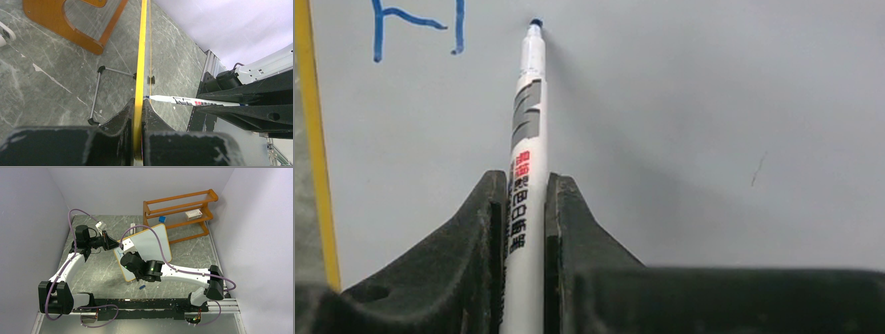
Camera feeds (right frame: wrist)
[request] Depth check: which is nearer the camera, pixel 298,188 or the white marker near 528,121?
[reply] the white marker near 528,121
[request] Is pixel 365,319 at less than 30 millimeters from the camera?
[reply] no
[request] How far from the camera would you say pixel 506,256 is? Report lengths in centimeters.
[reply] 12.8 centimeters
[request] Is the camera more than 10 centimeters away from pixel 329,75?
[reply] yes
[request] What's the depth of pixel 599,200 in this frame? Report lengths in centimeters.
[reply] 27.3 centimeters
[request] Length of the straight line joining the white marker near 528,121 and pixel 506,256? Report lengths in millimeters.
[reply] 45 millimeters
